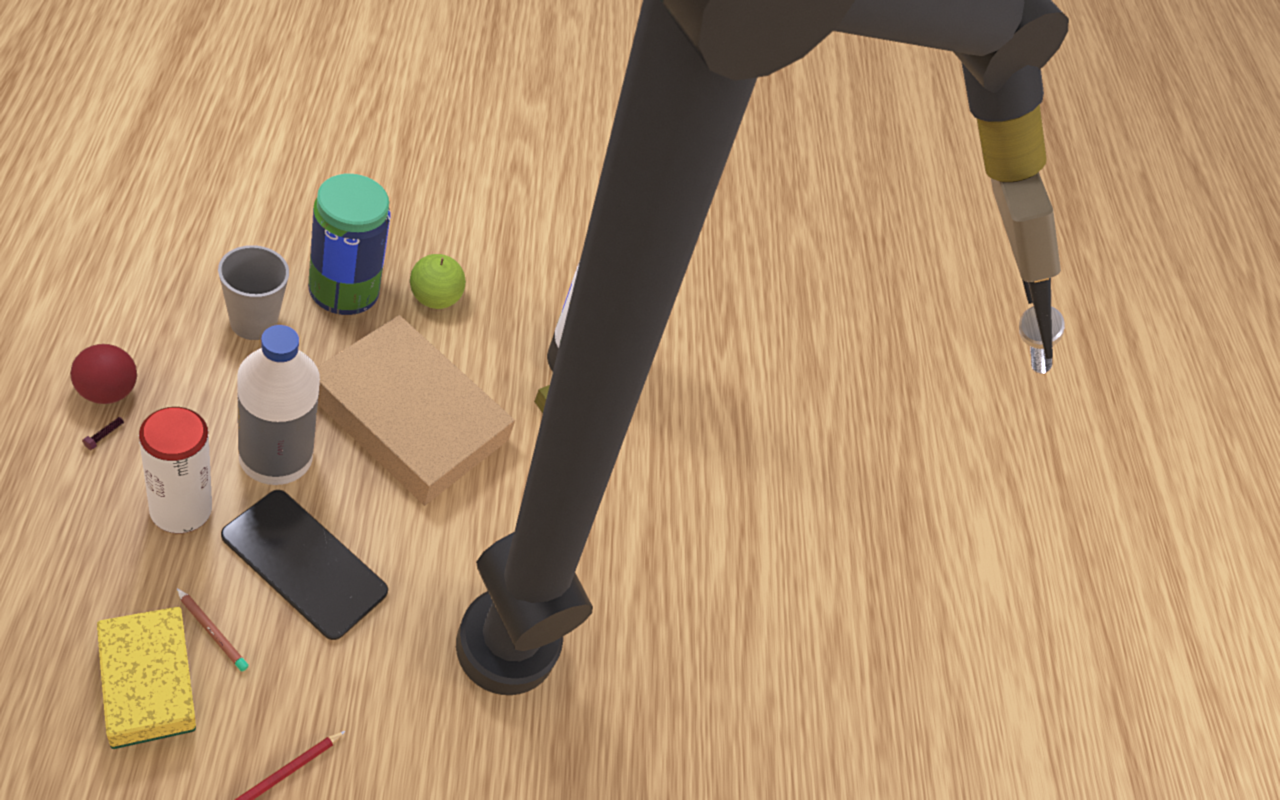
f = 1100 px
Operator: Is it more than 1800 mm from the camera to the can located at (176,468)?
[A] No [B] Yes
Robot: [A]
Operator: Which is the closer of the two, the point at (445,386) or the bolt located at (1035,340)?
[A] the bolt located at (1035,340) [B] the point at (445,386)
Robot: [A]
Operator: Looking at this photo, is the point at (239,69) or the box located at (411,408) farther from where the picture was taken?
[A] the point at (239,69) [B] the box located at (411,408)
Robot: [A]
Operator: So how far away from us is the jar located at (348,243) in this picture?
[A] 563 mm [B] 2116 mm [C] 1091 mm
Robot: [C]
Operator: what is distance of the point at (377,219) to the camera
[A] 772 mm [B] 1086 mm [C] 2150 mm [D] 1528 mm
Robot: [B]
